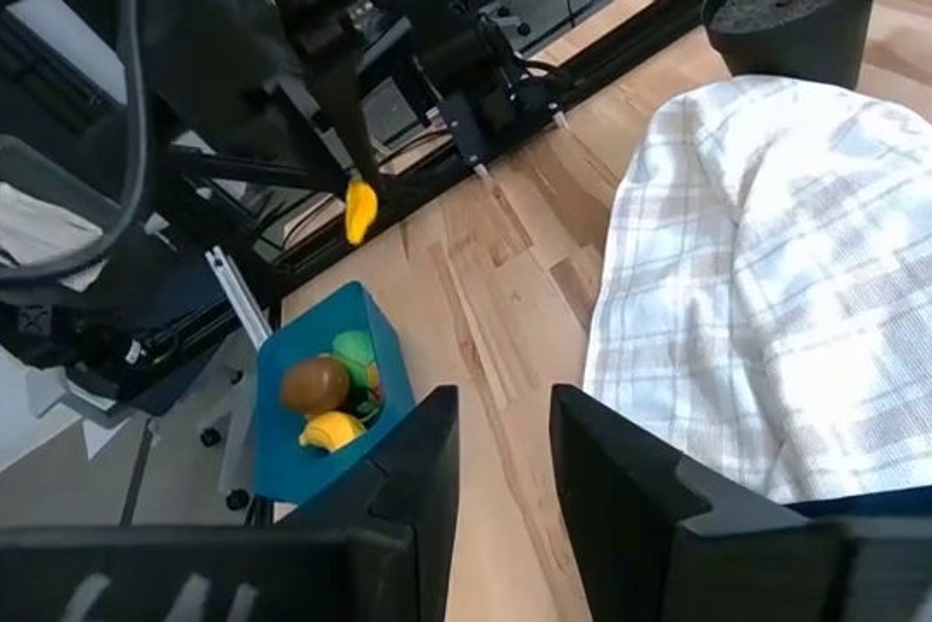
If you faced the camera, which of your ears, left or right, would be farther from the white checked cloth located at <794, 339>?
right
Swiping the brown ball located at <318, 380> toward the gripper: left or right, from the camera's view?
right
